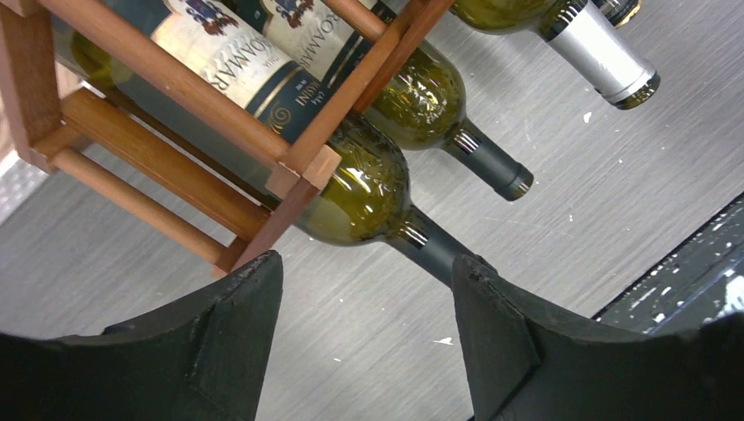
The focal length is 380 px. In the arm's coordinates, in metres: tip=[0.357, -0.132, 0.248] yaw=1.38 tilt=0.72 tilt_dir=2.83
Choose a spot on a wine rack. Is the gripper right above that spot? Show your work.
Wine rack: pixel (168, 83)
Spot straight below the gripper: (356, 230)
Gap right in the image ≈ -0.067 m
Gap up in the image ≈ 0.064 m
Image right, in the arm's axes = (cos(yaw), sin(yaw)) = (cos(1.38), sin(1.38)) = (0.190, 0.982)
Image up, in the arm's axes = (-sin(yaw), cos(yaw)) = (-0.982, 0.190)
Move = gap right * image right + gap up * image up = -0.067 * (0.190, 0.982) + 0.064 * (-0.982, 0.190) = (-0.076, -0.054) m
Goal = tip + move = (0.357, -0.132) + (-0.076, -0.054) = (0.281, -0.186) m
Length of the move = sqrt((-0.076)^2 + (-0.054)^2) = 0.093 m
Lined up (within 0.02 m)? 0.093 >= 0.02, so no
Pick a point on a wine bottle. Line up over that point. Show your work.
Wine bottle: pixel (364, 188)
Spot straight below the gripper: (356, 230)
Gap right in the image ≈ 0.004 m
Gap up in the image ≈ 0.023 m
Image right, in the arm's axes = (cos(yaw), sin(yaw)) = (cos(1.38), sin(1.38)) = (0.190, 0.982)
Image up, in the arm's axes = (-sin(yaw), cos(yaw)) = (-0.982, 0.190)
Move = gap right * image right + gap up * image up = 0.004 * (0.190, 0.982) + 0.023 * (-0.982, 0.190) = (-0.022, 0.008) m
Goal = tip + move = (0.357, -0.132) + (-0.022, 0.008) = (0.335, -0.124) m
Length of the move = sqrt((-0.022)^2 + 0.008^2) = 0.023 m
Lined up already (within 0.02 m)? 0.023 >= 0.02, so no
